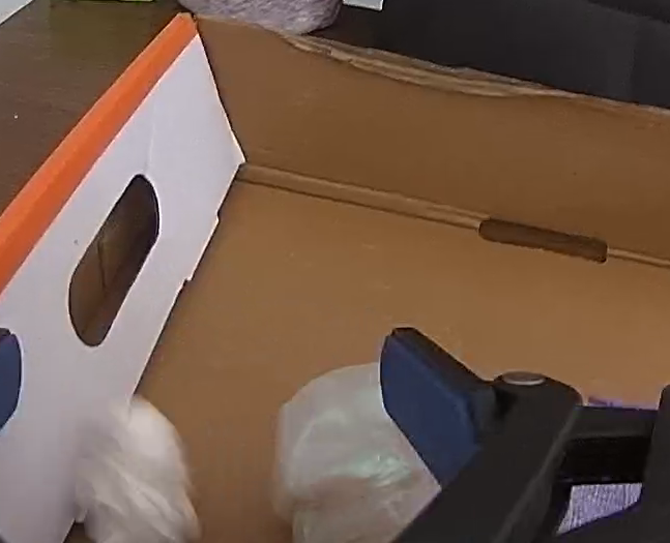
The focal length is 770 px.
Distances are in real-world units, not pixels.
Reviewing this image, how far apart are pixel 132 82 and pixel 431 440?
0.158 meters

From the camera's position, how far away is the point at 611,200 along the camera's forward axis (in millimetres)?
303

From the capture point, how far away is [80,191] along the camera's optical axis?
0.642ft

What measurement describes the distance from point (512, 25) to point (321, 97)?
19.0cm

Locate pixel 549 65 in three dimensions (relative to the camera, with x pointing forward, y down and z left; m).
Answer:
(0.435, -0.117, -0.130)

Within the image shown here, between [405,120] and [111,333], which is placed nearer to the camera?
[111,333]

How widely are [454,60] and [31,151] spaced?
0.810 feet

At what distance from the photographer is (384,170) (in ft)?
0.998

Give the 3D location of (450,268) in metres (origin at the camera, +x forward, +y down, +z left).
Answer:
(0.300, -0.001, -0.045)

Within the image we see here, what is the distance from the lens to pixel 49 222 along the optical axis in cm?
18.2

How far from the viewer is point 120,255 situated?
218mm

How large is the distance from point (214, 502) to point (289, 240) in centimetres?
12.0

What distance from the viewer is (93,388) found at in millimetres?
197

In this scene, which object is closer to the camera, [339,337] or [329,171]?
[339,337]

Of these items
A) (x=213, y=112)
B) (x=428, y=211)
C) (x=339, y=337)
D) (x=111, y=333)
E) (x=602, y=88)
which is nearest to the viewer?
(x=111, y=333)

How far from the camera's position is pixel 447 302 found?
28.5 centimetres

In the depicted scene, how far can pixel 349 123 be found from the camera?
0.962ft

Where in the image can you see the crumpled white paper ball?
[142,479]
